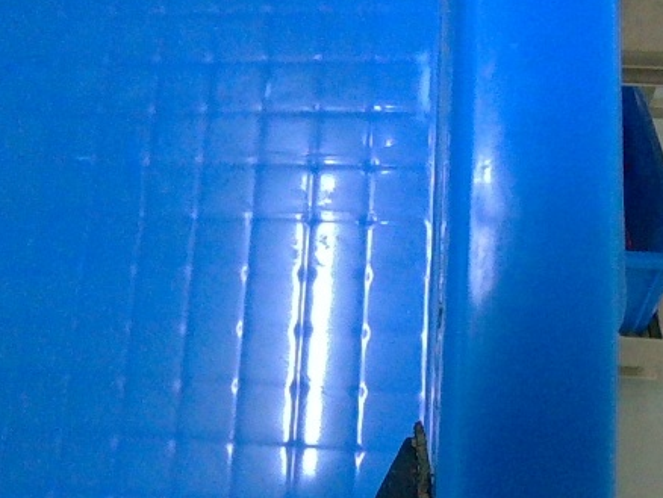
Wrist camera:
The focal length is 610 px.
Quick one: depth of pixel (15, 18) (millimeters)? About 284 mm.
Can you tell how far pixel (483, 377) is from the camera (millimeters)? About 61 mm.
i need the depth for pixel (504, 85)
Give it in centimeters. About 6.8 cm.
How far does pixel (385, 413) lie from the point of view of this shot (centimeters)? About 21.3 cm.
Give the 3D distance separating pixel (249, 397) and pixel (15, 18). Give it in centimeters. About 19.6 cm.
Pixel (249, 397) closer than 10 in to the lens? Yep.
